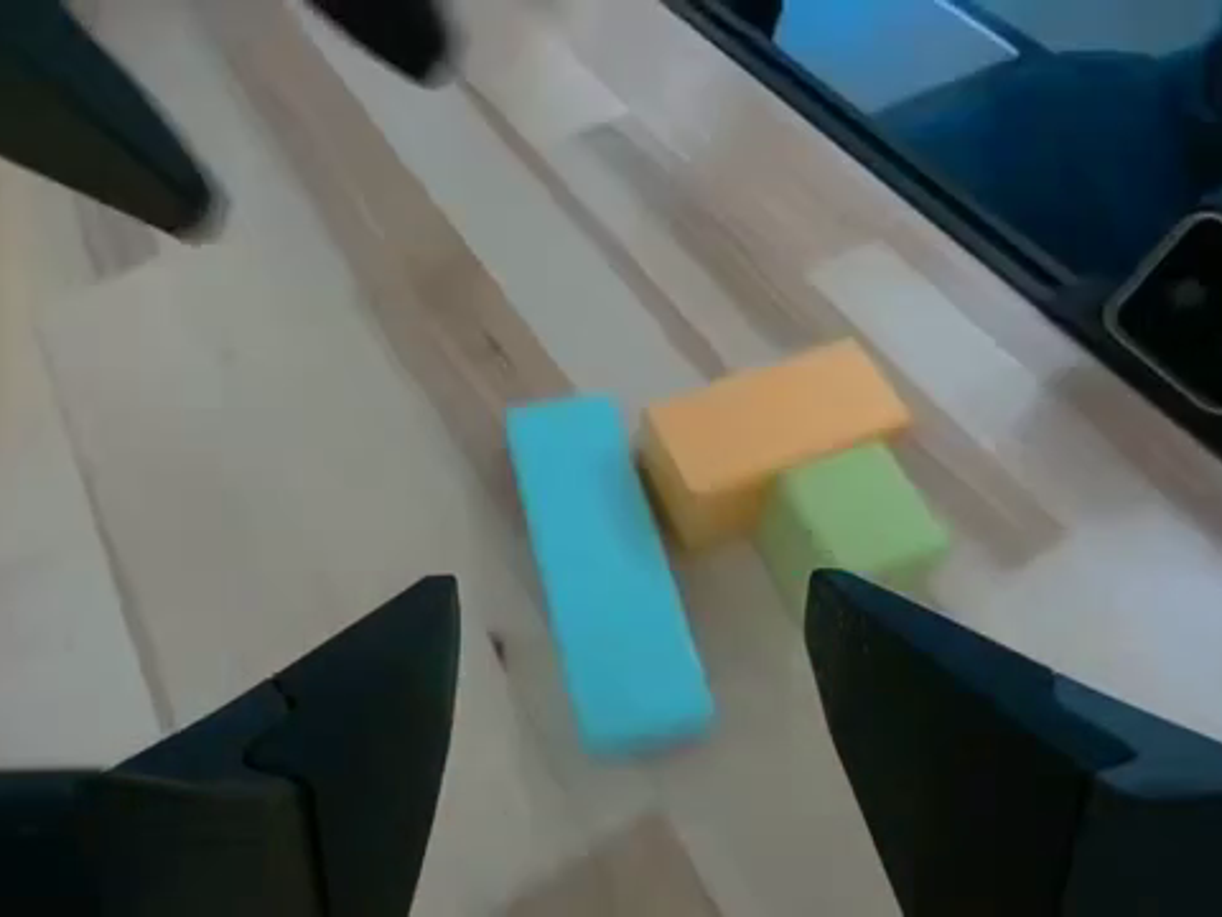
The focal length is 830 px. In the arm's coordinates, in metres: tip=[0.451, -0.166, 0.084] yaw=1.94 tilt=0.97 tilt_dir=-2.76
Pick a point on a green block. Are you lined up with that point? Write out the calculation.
Green block: pixel (849, 520)
Spot straight below the gripper: (613, 789)
Error right in the picture ~ 0.053 m
Error up in the picture ~ 0.049 m
Picture right, in the arm's axes = (cos(yaw), sin(yaw)) = (cos(1.94), sin(1.94)) = (-0.361, 0.933)
Picture up, in the arm's axes = (-sin(yaw), cos(yaw)) = (-0.933, -0.361)
Move = error right * picture right + error up * picture up = 0.053 * (-0.361, 0.933) + 0.049 * (-0.933, -0.361) = (-0.065, 0.032) m
Goal = tip + move = (0.451, -0.166) + (-0.065, 0.032) = (0.386, -0.134) m
Distance to move = sqrt((-0.065)**2 + 0.032**2) = 0.072 m
Lined up (within 0.02 m)? 0.072 >= 0.02, so no
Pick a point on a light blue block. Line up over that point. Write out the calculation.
Light blue block: pixel (635, 676)
Spot straight below the gripper: (613, 789)
Error right in the picture ~ 0.005 m
Error up in the picture ~ 0.019 m
Picture right, in the arm's axes = (cos(yaw), sin(yaw)) = (cos(1.94), sin(1.94)) = (-0.361, 0.933)
Picture up, in the arm's axes = (-sin(yaw), cos(yaw)) = (-0.933, -0.361)
Move = error right * picture right + error up * picture up = 0.005 * (-0.361, 0.933) + 0.019 * (-0.933, -0.361) = (-0.020, -0.002) m
Goal = tip + move = (0.451, -0.166) + (-0.020, -0.002) = (0.431, -0.168) m
Distance to move = sqrt((-0.020)**2 + (-0.002)**2) = 0.02010 m
Lined up to begin with (within 0.02 m)? 0.02010 >= 0.02, so no
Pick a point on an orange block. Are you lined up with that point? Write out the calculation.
Orange block: pixel (787, 411)
Spot straight below the gripper: (613, 789)
Error right in the picture ~ 0.045 m
Error up in the picture ~ 0.079 m
Picture right, in the arm's axes = (cos(yaw), sin(yaw)) = (cos(1.94), sin(1.94)) = (-0.361, 0.933)
Picture up, in the arm's axes = (-sin(yaw), cos(yaw)) = (-0.933, -0.361)
Move = error right * picture right + error up * picture up = 0.045 * (-0.361, 0.933) + 0.079 * (-0.933, -0.361) = (-0.090, 0.013) m
Goal = tip + move = (0.451, -0.166) + (-0.090, 0.013) = (0.361, -0.153) m
Distance to move = sqrt((-0.090)**2 + 0.013**2) = 0.091 m
Lined up (within 0.02 m)? 0.091 >= 0.02, so no
